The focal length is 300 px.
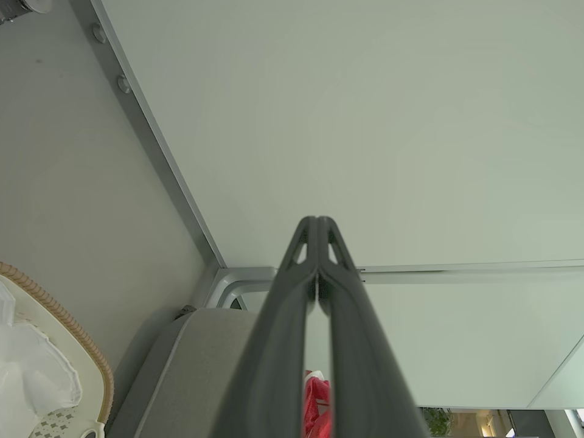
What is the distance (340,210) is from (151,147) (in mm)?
491

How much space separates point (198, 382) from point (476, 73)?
757 mm

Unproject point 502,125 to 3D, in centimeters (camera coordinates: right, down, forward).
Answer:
(39.5, -17.7, 52.0)

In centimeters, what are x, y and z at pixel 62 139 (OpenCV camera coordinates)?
(-40.2, -14.0, 52.1)

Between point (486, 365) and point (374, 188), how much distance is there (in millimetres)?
877

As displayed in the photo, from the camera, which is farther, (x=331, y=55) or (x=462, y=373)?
(x=462, y=373)

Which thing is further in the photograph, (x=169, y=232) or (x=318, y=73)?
(x=169, y=232)

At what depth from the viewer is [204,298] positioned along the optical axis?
931 mm

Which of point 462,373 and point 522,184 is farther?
point 462,373

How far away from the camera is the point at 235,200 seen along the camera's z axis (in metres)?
0.74

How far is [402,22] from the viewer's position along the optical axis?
455 millimetres

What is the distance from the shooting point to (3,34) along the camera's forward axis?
42.7 centimetres

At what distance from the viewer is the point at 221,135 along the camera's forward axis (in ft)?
2.09

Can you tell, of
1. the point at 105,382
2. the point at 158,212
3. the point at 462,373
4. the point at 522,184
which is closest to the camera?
the point at 105,382

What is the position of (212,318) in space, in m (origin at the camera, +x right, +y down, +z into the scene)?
(-0.185, 0.231, 0.704)

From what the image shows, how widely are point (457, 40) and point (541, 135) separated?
0.820ft

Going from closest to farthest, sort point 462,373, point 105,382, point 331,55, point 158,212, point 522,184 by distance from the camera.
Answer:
1. point 105,382
2. point 331,55
3. point 522,184
4. point 158,212
5. point 462,373

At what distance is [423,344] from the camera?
1.01 m

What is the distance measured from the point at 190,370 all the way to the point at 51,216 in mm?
376

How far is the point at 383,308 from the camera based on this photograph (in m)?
0.93

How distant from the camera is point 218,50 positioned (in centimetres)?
53.0

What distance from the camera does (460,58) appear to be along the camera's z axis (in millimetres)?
469

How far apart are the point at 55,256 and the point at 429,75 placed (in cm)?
71.2
